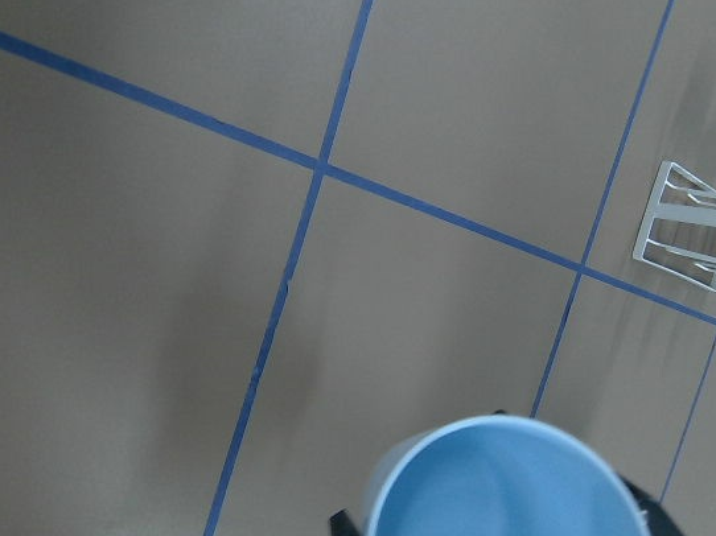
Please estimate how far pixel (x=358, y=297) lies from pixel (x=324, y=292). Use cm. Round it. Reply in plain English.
~4 cm
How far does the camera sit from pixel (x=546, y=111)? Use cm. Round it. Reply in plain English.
I'd say 67 cm.
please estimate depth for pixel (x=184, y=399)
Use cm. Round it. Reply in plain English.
50 cm or so.
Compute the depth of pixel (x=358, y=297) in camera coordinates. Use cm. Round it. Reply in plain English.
58 cm, roughly.
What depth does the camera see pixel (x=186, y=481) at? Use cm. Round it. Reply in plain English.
Its depth is about 51 cm.
